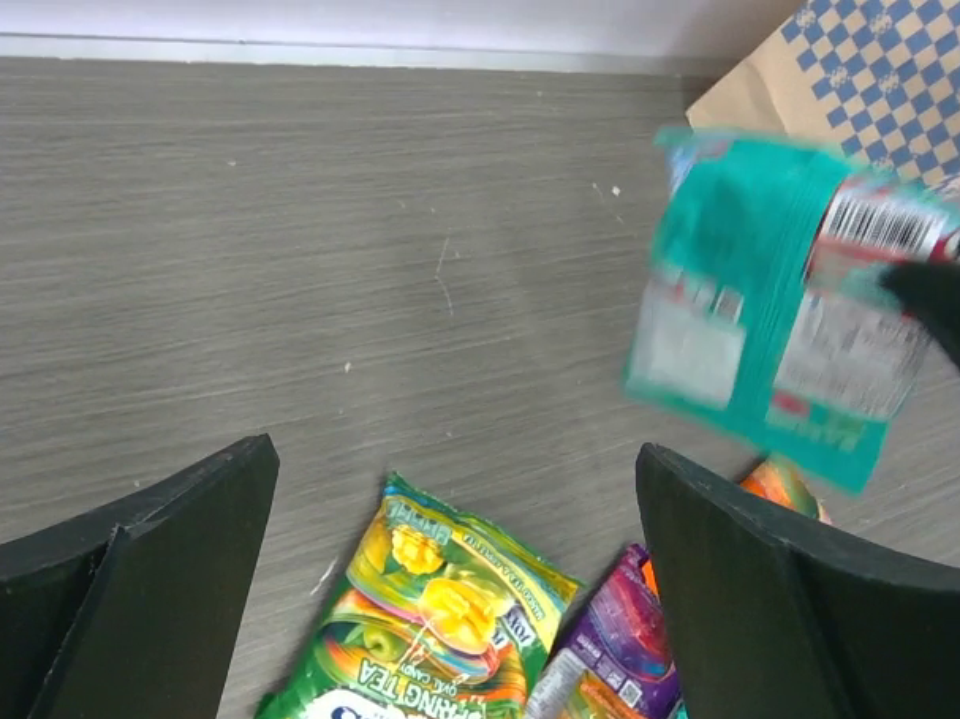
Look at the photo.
### Viewing this photo on a small screen that starts at the top and scrolls down, which of the purple packet near x=614, y=640 or the teal packet near x=772, y=338 comes into view first?
the teal packet

### A vertical partition drawn in the image halfway between the teal packet near x=772, y=338 and the purple packet near x=614, y=640 splits the picture in two. Which part holds the teal packet near x=772, y=338: right or left?
right

### Would it be wrong to deny that the green-yellow snack packet near x=424, y=656 is to the right of the teal packet near x=772, y=338, from the camera's perspective?
no

### If this photo were flipped horizontally, would the purple packet near x=614, y=640 appear on the left or right side of the gripper?
left

